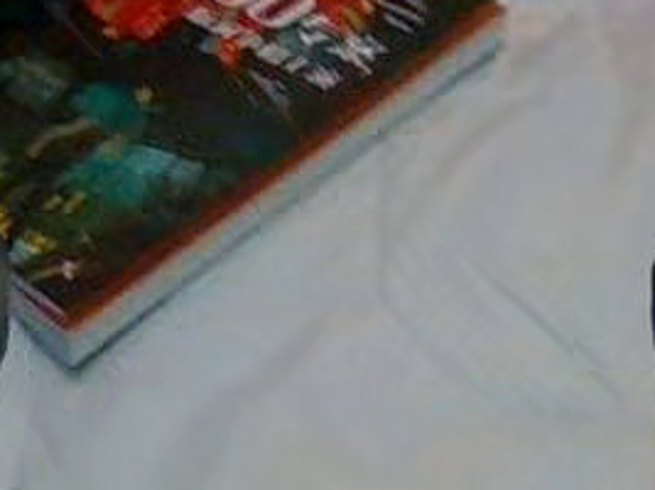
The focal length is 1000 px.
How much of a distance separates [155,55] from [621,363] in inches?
6.82

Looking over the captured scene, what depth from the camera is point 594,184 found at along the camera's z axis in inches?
12.77

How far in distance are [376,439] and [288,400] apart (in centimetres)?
2.5

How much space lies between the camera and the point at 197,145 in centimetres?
29.6

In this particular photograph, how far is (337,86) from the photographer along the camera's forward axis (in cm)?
31.6

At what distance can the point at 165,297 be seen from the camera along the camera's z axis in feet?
0.907

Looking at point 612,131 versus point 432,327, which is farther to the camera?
point 612,131

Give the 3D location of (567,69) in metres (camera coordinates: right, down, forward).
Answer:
(0.087, -0.064, 0.363)

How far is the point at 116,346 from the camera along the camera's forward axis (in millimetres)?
266

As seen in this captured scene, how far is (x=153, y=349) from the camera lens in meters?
0.267

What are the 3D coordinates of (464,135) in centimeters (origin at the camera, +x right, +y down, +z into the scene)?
(4.5, -3.6, 33.2)

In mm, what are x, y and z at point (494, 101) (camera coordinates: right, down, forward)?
(57, -50, 345)

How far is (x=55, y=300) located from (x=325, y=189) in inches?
3.74

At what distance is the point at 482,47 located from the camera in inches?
14.10

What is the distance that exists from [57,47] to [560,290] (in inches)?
7.07

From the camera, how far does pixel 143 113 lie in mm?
305

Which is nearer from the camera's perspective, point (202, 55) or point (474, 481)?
point (474, 481)

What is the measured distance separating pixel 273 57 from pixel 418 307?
3.92 inches

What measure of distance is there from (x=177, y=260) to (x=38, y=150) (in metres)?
0.060

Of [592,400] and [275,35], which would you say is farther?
[275,35]

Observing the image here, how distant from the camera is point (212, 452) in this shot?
251 millimetres
